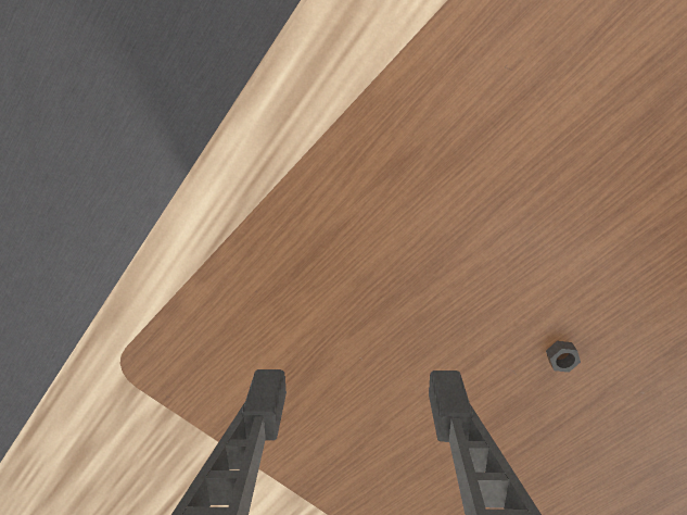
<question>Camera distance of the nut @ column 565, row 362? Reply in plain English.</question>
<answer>The nut @ column 565, row 362 lies at roughly 233mm from the camera.</answer>
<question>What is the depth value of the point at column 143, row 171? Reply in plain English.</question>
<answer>The estimated depth of the point at column 143, row 171 from the camera is 1156mm.</answer>
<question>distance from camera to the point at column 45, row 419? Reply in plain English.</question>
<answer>The point at column 45, row 419 appears at a camera distance of 265mm.</answer>
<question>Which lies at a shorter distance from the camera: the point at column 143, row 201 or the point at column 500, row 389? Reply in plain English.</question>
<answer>Of the point at column 143, row 201 and the point at column 500, row 389, the one in front from the camera's view is the point at column 500, row 389.</answer>
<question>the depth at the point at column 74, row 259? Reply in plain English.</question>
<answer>By my estimate, the point at column 74, row 259 is 1261mm from the camera.</answer>
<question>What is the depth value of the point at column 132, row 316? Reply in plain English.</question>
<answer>In this image, the depth of the point at column 132, row 316 is roughly 235mm.</answer>
